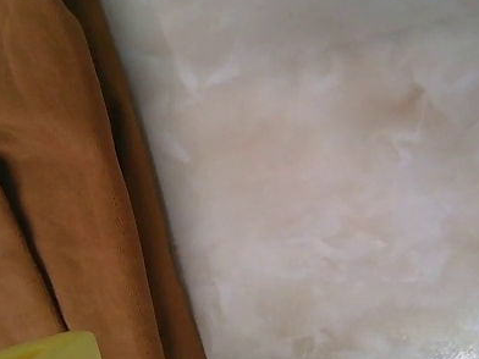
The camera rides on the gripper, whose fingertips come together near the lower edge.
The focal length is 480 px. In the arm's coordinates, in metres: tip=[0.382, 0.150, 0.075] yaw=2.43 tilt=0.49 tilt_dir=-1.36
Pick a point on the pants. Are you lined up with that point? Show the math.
Pants: at (5, 193)
Where the gripper would land: (391, 254)
Error right in the picture ≈ -0.136 m
Error up in the picture ≈ 0.014 m
Picture right, in the arm's axes = (cos(yaw), sin(yaw)) = (cos(2.43), sin(2.43)) = (-0.757, 0.653)
Picture up, in the arm's axes = (-sin(yaw), cos(yaw)) = (-0.653, -0.757)
Move = error right × picture right + error up × picture up = -0.136 × (-0.757, 0.653) + 0.014 × (-0.653, -0.757) = (0.094, -0.099) m
Target = tip + move = (0.382, 0.150) + (0.094, -0.099) = (0.476, 0.051) m
Distance to move = √(0.094² + (-0.099)²) = 0.137 m
Lined up (within 0.02 m)? 0.137 ≥ 0.02, so no
